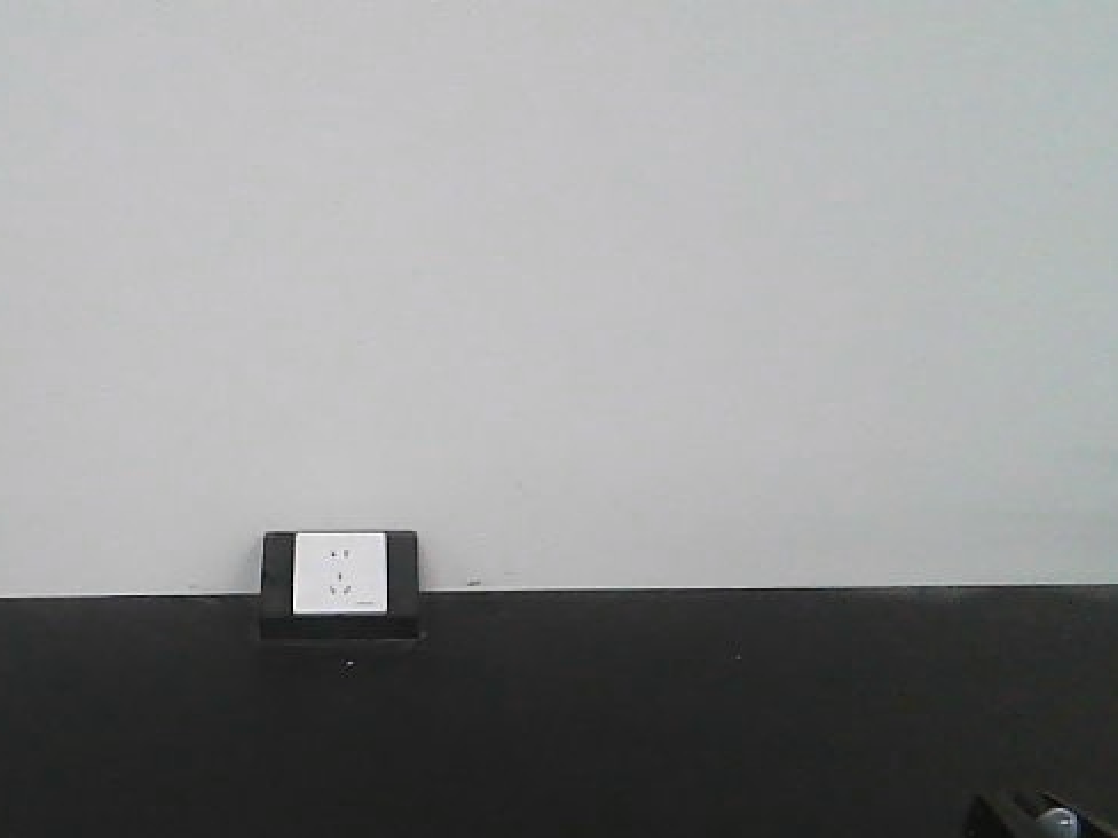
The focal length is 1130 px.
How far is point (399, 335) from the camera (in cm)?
100.5
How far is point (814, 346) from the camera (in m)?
1.033
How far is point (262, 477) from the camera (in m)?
1.061
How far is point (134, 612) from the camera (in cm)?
107.6
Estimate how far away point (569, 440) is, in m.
1.051
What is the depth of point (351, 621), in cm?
102.4
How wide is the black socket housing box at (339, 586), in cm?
14.8
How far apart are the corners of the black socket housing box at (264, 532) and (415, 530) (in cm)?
14.5
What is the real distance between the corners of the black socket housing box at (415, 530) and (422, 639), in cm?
11.2
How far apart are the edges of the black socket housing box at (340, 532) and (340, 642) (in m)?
0.110
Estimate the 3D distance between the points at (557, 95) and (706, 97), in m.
0.125
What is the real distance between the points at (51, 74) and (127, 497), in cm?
36.7
